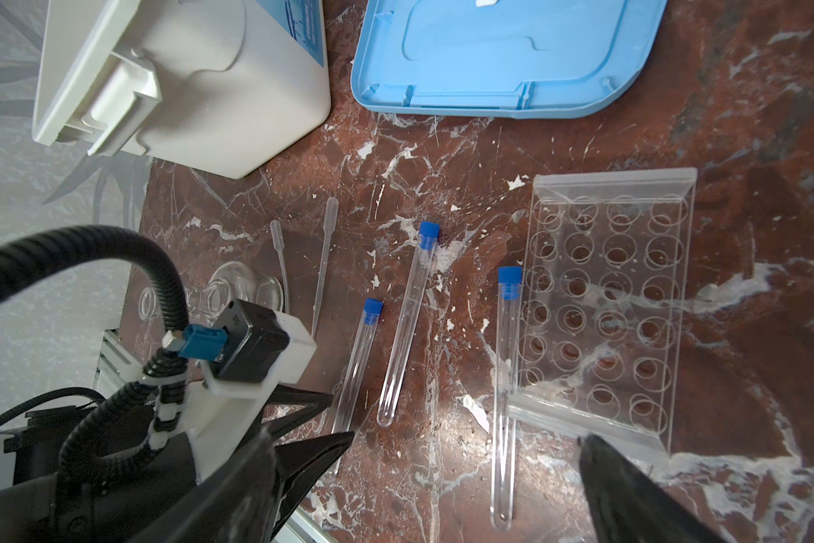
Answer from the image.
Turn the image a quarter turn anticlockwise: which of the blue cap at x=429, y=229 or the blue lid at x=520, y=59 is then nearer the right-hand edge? the blue cap
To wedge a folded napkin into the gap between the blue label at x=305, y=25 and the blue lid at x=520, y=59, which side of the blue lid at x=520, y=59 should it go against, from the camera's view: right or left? left
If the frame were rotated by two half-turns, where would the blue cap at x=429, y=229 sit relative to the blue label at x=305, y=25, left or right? right
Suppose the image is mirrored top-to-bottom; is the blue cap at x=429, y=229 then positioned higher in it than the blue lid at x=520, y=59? yes
